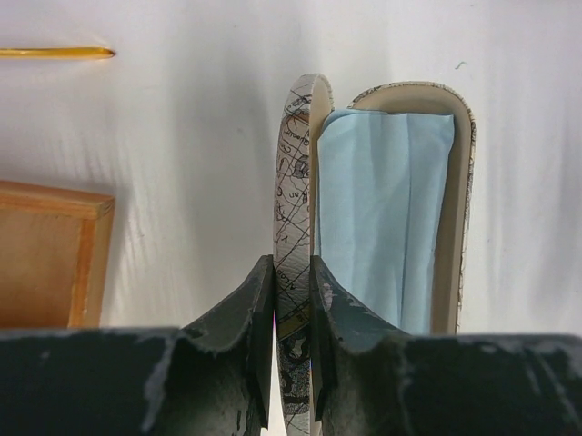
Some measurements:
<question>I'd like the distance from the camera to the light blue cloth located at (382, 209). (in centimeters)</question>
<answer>I'd estimate 16.4 centimeters.</answer>
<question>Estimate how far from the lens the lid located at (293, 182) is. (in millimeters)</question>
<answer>115 millimeters from the camera.</answer>
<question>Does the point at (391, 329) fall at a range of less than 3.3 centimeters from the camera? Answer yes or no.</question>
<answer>No</answer>
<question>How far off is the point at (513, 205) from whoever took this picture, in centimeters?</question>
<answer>I'd estimate 28.8 centimeters.</answer>
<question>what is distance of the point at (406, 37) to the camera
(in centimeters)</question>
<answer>The depth is 23.5 centimeters.</answer>
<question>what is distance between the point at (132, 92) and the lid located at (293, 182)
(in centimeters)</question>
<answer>Around 12.4 centimeters.</answer>
